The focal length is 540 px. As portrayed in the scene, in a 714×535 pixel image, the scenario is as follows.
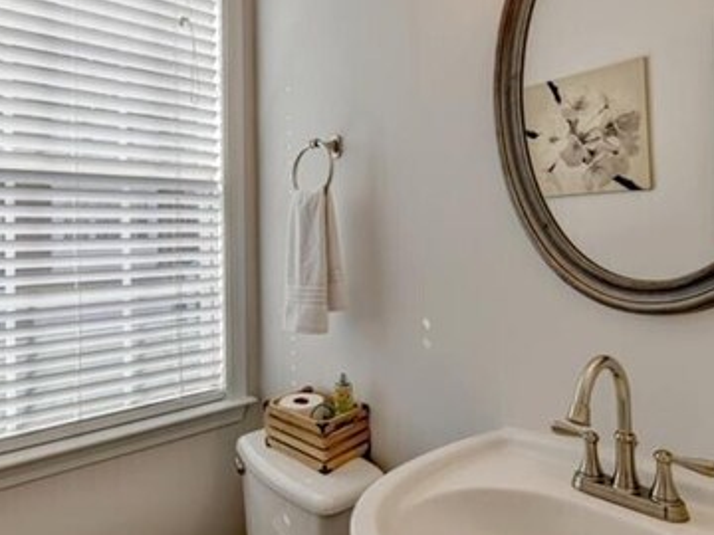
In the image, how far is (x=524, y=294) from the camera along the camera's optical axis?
3.53 ft

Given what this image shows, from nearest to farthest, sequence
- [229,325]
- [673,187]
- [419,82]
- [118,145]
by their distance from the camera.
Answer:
[673,187]
[419,82]
[118,145]
[229,325]

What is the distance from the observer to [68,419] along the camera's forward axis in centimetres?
144

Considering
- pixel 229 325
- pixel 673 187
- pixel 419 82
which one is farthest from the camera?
pixel 229 325

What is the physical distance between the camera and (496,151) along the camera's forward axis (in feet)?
3.59

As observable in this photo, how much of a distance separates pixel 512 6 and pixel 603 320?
606mm

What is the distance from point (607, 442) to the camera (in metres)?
0.98

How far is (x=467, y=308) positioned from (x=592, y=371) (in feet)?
1.17

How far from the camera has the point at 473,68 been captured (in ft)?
3.65

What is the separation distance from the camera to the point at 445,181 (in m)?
1.19

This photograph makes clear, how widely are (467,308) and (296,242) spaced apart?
475 millimetres

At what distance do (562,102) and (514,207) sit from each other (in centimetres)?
21

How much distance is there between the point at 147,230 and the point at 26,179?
1.14ft

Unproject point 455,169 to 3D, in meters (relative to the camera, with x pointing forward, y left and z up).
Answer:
(1.17, -0.21, 0.22)

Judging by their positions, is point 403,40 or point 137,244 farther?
point 137,244

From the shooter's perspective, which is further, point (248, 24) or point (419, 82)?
point (248, 24)

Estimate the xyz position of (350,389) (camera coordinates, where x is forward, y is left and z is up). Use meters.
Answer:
(1.43, 0.02, -0.31)

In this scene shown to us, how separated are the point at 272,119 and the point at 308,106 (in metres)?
0.20

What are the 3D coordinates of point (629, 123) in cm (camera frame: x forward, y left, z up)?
(92, -45, 24)

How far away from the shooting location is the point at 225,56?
1.66 m

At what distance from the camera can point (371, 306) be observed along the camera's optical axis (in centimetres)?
138

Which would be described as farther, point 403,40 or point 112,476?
point 112,476

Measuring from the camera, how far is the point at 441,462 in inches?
38.8
